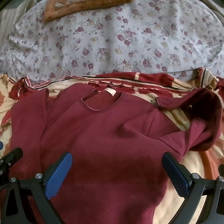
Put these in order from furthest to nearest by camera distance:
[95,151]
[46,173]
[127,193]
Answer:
[95,151]
[127,193]
[46,173]

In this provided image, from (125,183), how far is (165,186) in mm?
58

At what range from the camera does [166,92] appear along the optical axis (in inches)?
12.66

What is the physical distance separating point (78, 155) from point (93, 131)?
0.06 meters

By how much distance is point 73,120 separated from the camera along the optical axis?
0.21 metres

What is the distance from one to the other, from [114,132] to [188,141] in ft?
0.43

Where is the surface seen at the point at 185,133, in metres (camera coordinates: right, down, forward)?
(0.121, 0.032, 0.143)

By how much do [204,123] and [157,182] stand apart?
15.9cm

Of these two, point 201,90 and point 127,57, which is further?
point 127,57

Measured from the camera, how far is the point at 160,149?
127 millimetres

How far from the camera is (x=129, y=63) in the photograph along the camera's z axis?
33.7 centimetres

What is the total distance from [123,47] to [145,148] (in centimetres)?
33.3

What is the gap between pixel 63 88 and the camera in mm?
363

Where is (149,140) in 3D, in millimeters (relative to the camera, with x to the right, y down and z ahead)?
(54, 41, 144)

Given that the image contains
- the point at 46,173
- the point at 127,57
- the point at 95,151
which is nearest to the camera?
the point at 46,173

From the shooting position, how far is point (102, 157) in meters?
0.15

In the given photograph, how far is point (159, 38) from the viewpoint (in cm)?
30.3

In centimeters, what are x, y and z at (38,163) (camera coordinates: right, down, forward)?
(-13.4, 8.8, 14.1)

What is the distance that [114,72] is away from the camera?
0.35 m

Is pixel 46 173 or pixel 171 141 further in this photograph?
pixel 171 141

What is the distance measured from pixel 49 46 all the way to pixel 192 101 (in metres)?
0.56

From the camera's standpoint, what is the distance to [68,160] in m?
0.10

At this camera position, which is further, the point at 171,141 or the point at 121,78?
the point at 121,78
